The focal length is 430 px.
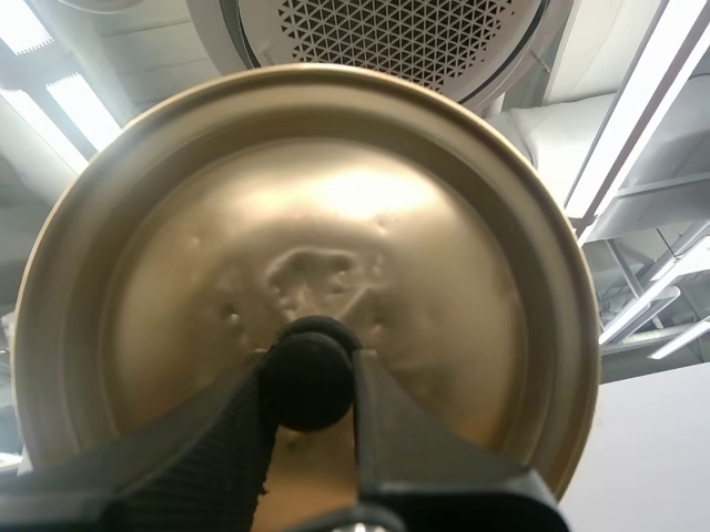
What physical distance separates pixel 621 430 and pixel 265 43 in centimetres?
120.5

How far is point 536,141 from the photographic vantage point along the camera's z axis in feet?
7.502

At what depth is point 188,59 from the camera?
231.3 centimetres

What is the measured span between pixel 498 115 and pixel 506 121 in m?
0.058

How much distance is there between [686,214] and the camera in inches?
114.32

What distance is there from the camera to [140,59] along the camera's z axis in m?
2.269

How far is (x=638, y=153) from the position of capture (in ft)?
6.488

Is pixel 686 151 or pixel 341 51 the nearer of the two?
pixel 341 51

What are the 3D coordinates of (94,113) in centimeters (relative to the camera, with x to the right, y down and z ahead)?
(-89.7, -50.6, 142.8)

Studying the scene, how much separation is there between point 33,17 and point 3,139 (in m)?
0.599

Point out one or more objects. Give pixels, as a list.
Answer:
- lid [334,212]

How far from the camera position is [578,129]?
2.292 metres

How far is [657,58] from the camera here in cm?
155.2

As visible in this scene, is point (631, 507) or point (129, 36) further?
point (129, 36)

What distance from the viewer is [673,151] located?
92.34 inches

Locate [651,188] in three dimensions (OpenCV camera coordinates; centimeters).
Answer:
(174.8, -46.0, 258.7)

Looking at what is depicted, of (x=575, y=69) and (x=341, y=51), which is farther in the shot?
(x=575, y=69)

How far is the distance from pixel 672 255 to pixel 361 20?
4.045 meters
